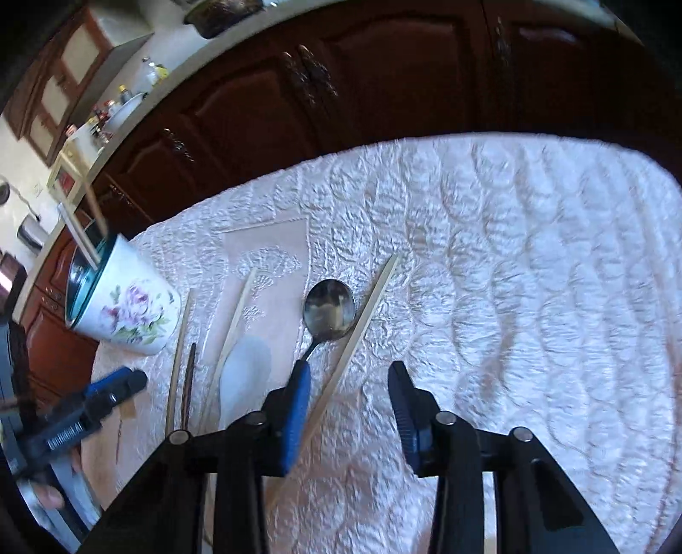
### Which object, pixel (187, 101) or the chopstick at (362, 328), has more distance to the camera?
It's pixel (187, 101).

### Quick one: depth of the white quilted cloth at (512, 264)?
I'd say 143 mm.

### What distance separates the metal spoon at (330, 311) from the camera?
I'd say 169 mm.

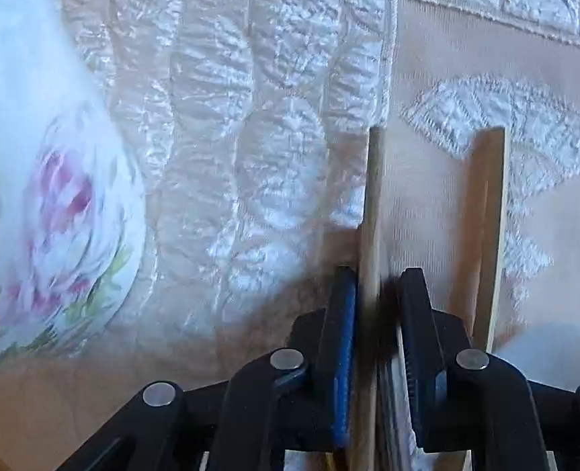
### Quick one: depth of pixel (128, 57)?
I'd say 131 mm.

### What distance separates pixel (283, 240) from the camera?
I'd say 127 mm.

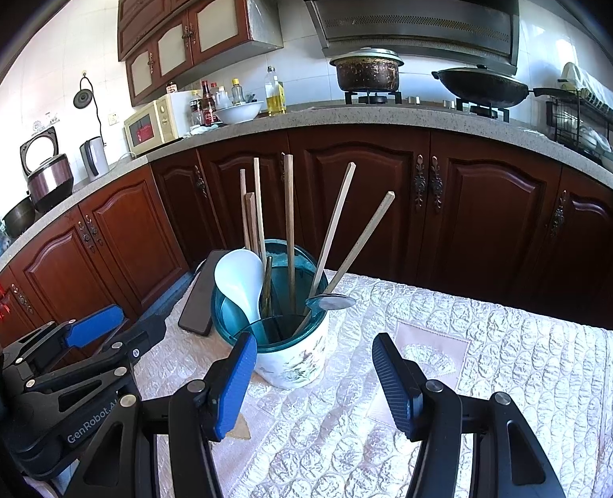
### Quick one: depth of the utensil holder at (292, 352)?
I'd say 198 mm.

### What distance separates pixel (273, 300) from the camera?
I'd say 267 mm.

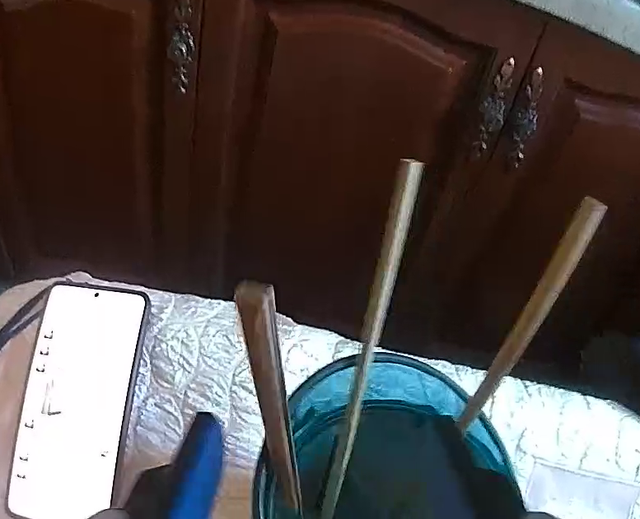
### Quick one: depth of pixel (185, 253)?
I'd say 823 mm.

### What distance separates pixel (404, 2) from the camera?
I'd say 522 mm.

